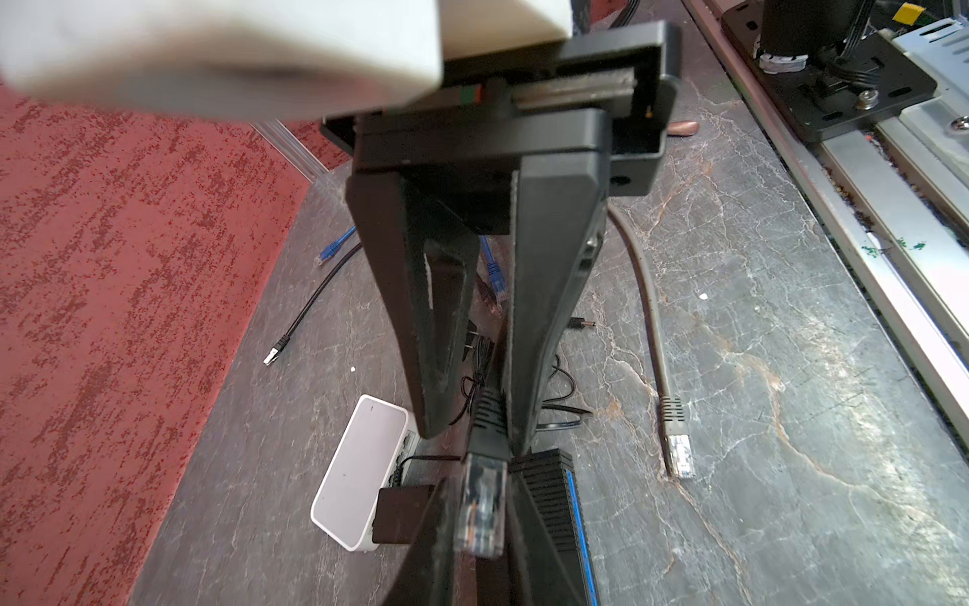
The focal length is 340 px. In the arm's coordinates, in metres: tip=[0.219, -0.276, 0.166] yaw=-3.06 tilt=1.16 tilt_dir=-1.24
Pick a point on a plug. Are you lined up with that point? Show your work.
Plug: at (480, 503)
Spot straight below the gripper: (478, 498)
Error right in the image ~ 0.003 m
Error up in the image ~ -0.002 m
Image right, in the arm's axes = (cos(yaw), sin(yaw)) = (cos(-3.06), sin(-3.06)) = (-0.997, -0.082)
Image up, in the arm's axes = (-sin(yaw), cos(yaw)) = (0.082, -0.997)
Move = error right * image right + error up * image up = 0.003 * (-0.997, -0.082) + (-0.002) * (0.082, -0.997) = (-0.003, 0.002) m
Target = tip + move = (0.219, -0.276) + (-0.003, 0.002) = (0.216, -0.274) m
Length of the move = sqrt((-0.003)**2 + 0.002**2) = 0.004 m
Lined up (within 0.02 m)? 0.004 < 0.02, so yes
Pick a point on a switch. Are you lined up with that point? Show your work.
Switch: at (556, 503)
Spot straight below the gripper: (478, 498)
Error right in the image ~ -0.021 m, ignoring height (the point only appears right of the landing spot because of the viewpoint)
Error up in the image ~ 0.014 m
Image right, in the arm's axes = (cos(yaw), sin(yaw)) = (cos(-3.06), sin(-3.06)) = (-0.997, -0.082)
Image up, in the arm's axes = (-sin(yaw), cos(yaw)) = (0.082, -0.997)
Move = error right * image right + error up * image up = -0.021 * (-0.997, -0.082) + 0.014 * (0.082, -0.997) = (0.022, -0.012) m
Target = tip + move = (0.219, -0.276) + (0.022, -0.012) = (0.241, -0.288) m
Length of the move = sqrt(0.022**2 + (-0.012)**2) = 0.025 m
Lined up (within 0.02 m)? 0.025 >= 0.02, so no
